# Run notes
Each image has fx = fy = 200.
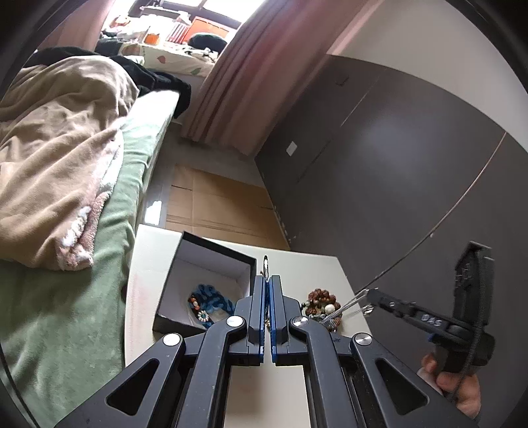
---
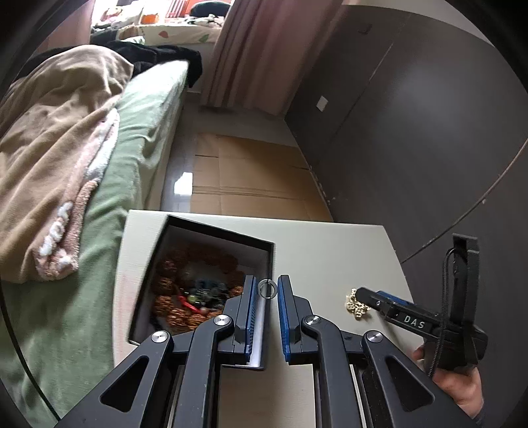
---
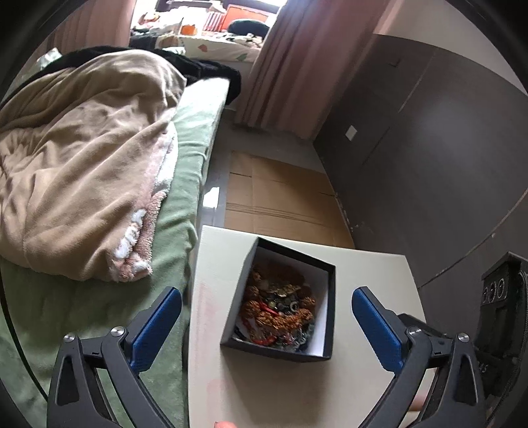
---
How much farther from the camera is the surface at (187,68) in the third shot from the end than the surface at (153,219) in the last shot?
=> 31.6 in
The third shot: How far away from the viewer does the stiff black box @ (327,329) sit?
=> 7.6 in
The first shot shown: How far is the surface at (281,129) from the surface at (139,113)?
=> 47.2 in
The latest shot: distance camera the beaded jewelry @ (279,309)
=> 8.3 in
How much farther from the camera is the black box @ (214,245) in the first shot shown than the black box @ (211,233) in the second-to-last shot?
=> 2.8 in
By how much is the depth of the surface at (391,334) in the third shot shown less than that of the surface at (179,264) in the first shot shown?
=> 7.8 in
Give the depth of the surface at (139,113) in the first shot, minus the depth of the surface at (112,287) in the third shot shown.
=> 12.6 in
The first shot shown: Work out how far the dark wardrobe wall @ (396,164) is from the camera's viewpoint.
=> 27.3 in
